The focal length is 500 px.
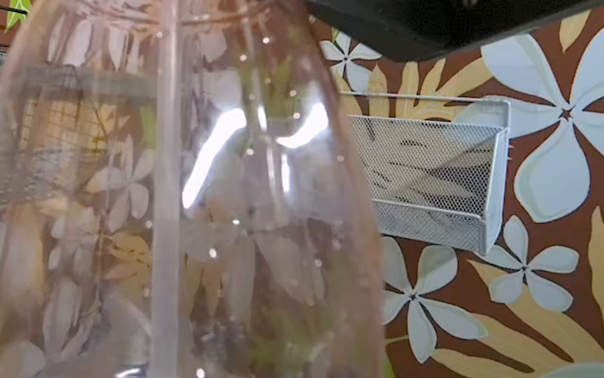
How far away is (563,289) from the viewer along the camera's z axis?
0.68 metres

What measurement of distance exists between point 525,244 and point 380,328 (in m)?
0.65

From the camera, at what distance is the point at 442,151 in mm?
701

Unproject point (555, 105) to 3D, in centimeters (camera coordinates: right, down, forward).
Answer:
(26.5, -9.4, 65.7)

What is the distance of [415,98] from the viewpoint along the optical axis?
0.71 metres

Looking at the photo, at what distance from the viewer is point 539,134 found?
666mm

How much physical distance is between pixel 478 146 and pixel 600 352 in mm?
230

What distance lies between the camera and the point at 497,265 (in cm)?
70.3

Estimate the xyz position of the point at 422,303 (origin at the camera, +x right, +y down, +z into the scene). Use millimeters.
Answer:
(139, 132, 742)

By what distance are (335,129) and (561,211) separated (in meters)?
0.65

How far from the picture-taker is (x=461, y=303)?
0.72 meters

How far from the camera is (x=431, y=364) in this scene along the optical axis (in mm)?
750

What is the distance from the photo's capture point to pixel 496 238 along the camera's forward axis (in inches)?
27.49

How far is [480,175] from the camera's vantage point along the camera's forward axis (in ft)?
2.26

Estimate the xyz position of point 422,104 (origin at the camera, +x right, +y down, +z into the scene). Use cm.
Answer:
(14.2, -10.6, 70.7)

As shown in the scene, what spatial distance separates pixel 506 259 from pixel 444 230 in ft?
0.47

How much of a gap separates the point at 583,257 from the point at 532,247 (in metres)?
0.04

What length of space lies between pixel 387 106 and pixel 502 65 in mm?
133
